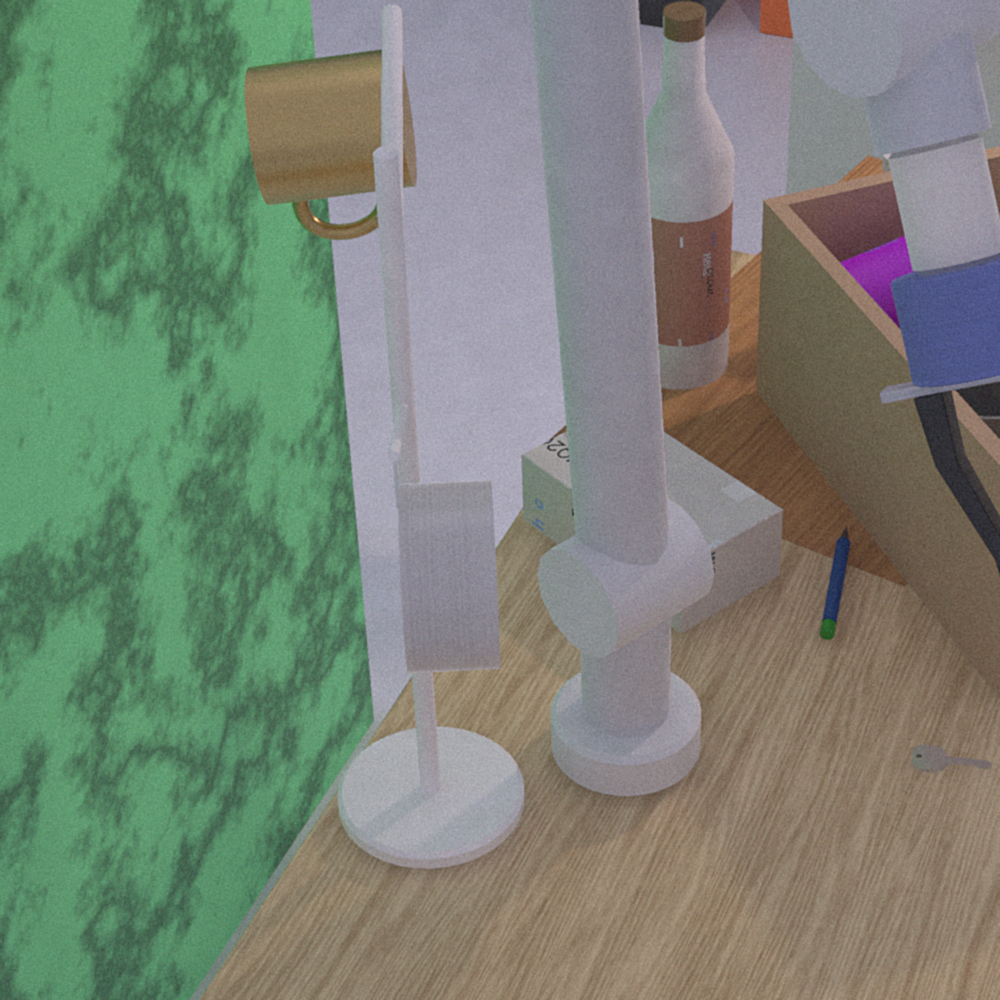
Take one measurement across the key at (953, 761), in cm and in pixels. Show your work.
Actual size ≈ 4.9 cm
Opposite edges: (912, 756), (990, 766)
Size in the image = sqrt((990 - 912)^2 + (766 - 756)^2) = 79 px
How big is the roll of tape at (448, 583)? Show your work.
Actual size ≈ 9.6 cm
Opposite edges: (443, 482), (453, 670)
Size in the image = sqrt((453 - 443)^2 + (670 - 482)^2) = 188 px
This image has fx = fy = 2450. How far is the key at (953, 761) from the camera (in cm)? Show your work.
Distance from the camera = focal length * actual size / size in the image = 2450 * 4.9 / 79 = 152.0 cm
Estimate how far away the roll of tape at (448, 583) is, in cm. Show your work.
Distance from the camera = focal length * actual size / size in the image = 2450 * 9.6 / 188 = 125.1 cm
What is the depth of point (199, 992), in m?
2.30
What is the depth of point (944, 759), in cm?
155.2
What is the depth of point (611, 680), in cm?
150.4
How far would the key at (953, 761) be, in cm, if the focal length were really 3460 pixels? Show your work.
Distance from the camera = focal length * actual size / size in the image = 3460 * 4.9 / 79 = 214.6 cm
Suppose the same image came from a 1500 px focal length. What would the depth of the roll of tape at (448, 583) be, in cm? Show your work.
Distance from the camera = focal length * actual size / size in the image = 1500 * 9.6 / 188 = 76.6 cm
